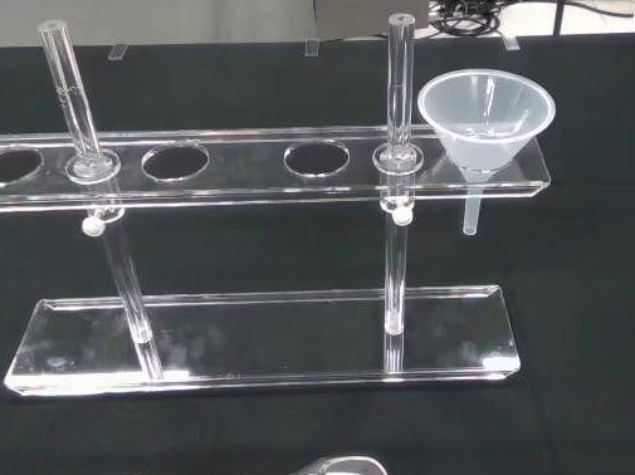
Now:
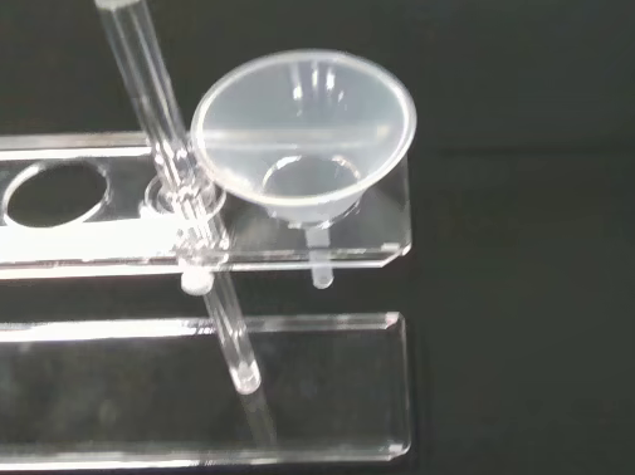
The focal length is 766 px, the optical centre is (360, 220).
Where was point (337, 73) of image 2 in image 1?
[497, 83]
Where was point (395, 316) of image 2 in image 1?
[494, 287]
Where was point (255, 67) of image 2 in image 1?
[447, 78]
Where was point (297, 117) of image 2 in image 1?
[468, 111]
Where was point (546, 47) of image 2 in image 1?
[577, 116]
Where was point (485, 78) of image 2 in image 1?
hidden
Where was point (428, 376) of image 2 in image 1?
[524, 325]
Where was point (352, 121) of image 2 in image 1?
[505, 113]
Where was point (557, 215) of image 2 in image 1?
[603, 225]
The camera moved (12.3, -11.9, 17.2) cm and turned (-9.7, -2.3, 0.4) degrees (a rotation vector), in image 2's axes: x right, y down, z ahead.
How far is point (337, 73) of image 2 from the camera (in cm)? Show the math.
In image 1: (497, 83)
Lens distortion: small
Corrected for the turn = (497, 83) rotated by (9.7, 2.3, -0.4) degrees = (535, -59)
Shift in x = 535 - 337 = 198 px
Pixels from centre = 535 - 360 = 175 px
Depth = (focal length × move right - pixels from centre × move ahead) / shift = (766 × 12.3 - 175 × 17.2) / 198 = (9421.8 - 3010) / 198 = 6411.8 / 198 = 32.4 cm
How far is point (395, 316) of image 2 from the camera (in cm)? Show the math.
In image 1: (494, 287)
Lens distortion: small
Corrected for the turn = (494, 287) rotated by (9.7, 2.3, -0.4) degrees = (526, 156)
Shift in y = 156 - 316 = -160 px
Pixels from centre = 156 - 220 = -64 px
Depth = (focal length × move down - pixels from centre × move ahead) / shift = (766 × (-11.9) - (-64) × 17.2) / (-160) = (-9115.4 - (-1100.8)) / (-160) = -8014.6 / (-160) = 50.1 cm
